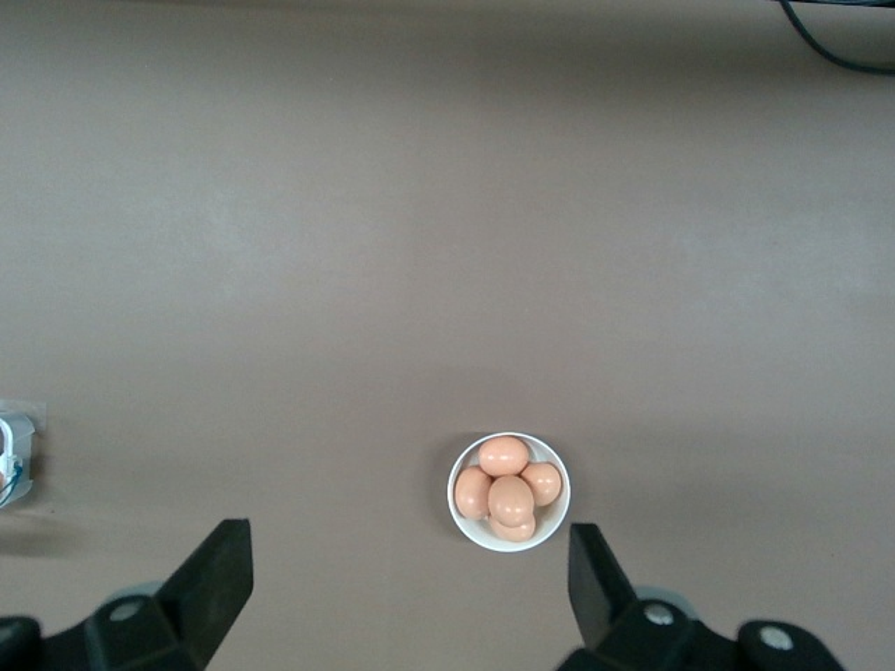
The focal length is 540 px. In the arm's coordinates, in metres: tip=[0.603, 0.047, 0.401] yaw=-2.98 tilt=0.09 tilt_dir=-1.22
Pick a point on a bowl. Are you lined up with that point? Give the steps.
Bowl: at (457, 498)
Going straight down, the gripper lands at: (443, 384)
Gap right in the image ≈ 0.014 m
Gap up in the image ≈ -0.108 m
Image right, in the arm's axes = (cos(yaw), sin(yaw)) = (cos(-2.98), sin(-2.98)) = (-0.987, -0.161)
Image up, in the arm's axes = (-sin(yaw), cos(yaw)) = (0.161, -0.987)
Move = gap right × image right + gap up × image up = 0.014 × (-0.987, -0.161) + (-0.108) × (0.161, -0.987) = (-0.031, 0.104) m
Goal = tip + move = (0.603, 0.047) + (-0.031, 0.104) = (0.572, 0.151) m
Length of the move = √((-0.031)² + 0.104²) = 0.109 m
Lined up (within 0.02 m)? 0.109 ≥ 0.02, so no
